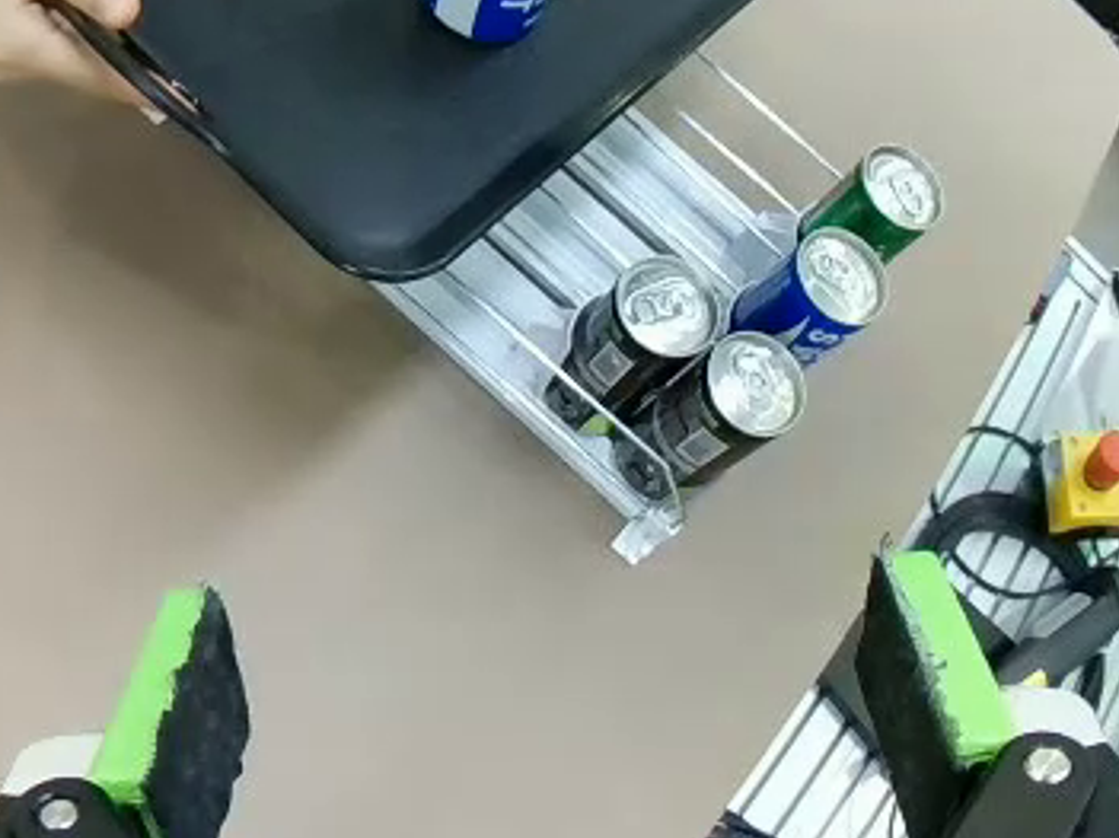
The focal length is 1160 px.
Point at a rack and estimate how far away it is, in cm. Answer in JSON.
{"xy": [699, 176], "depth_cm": 71.5}
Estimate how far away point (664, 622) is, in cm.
59.1
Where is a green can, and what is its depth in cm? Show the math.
Location: (891, 199)
Edge pixels: (842, 178), (909, 242)
Apparent size = sqrt((909 - 842)^2 + (242 - 178)^2) = 93 px
True size ≈ 4.8 cm
Distance from the camera = focal length * true size / apparent size = 1160 * 4.8 / 93 = 59.9 cm
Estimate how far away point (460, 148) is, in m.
0.492
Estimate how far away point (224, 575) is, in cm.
54.5
